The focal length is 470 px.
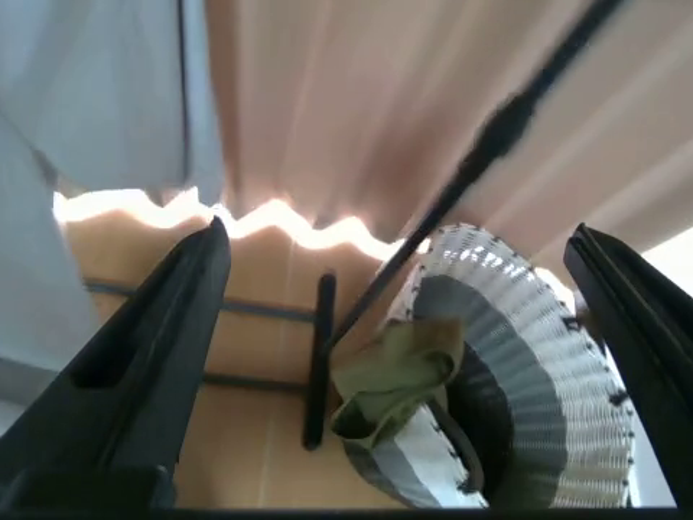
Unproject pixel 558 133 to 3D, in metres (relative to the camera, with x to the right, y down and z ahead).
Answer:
(0.390, -0.232, 0.836)

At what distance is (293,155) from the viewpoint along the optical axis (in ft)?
3.20

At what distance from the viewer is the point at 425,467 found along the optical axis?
2.172ft

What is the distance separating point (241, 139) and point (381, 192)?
0.34m

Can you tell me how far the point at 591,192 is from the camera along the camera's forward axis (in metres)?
0.95

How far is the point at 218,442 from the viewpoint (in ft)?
3.02

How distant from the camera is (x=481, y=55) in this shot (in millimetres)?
738

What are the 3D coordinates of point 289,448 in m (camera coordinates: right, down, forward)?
(-0.114, 0.384, 0.952)

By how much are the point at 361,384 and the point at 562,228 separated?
2.290ft

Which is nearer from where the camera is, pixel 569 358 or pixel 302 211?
pixel 569 358

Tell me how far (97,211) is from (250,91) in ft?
1.51

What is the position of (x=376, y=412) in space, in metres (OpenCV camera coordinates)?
(0.041, 0.202, 0.615)

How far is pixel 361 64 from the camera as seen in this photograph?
2.486 feet

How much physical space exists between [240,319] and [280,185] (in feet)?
1.03

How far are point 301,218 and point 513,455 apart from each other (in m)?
0.69

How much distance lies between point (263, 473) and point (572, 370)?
0.61m

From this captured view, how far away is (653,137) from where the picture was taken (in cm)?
80.3

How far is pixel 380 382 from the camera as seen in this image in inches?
23.49

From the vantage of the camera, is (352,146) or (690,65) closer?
(690,65)

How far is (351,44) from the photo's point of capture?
2.361ft

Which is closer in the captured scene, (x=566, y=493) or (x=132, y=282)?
(x=566, y=493)
